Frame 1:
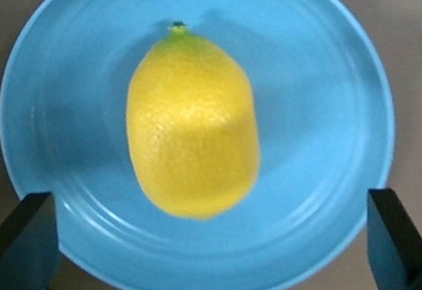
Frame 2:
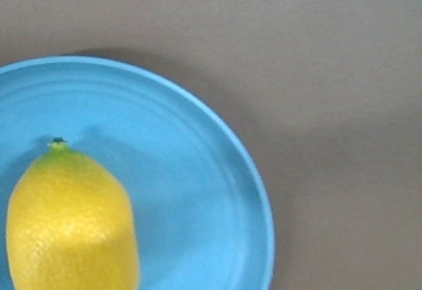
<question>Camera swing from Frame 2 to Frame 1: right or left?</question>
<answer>Left.</answer>
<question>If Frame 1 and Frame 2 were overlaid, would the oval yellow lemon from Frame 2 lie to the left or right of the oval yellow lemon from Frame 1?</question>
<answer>Left.</answer>
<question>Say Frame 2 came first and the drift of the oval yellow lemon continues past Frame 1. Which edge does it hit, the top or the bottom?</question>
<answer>The top.</answer>
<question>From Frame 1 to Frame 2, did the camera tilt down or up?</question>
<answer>Up.</answer>
